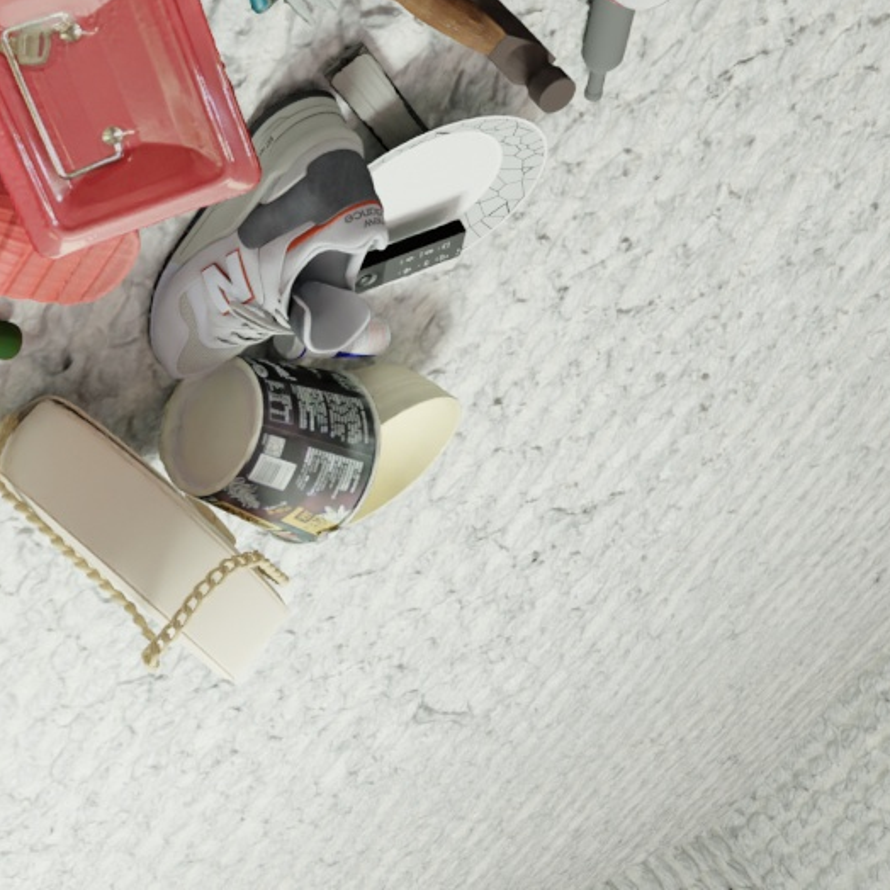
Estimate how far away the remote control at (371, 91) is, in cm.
102.1
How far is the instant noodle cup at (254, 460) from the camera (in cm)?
112.7
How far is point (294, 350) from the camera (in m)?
1.144
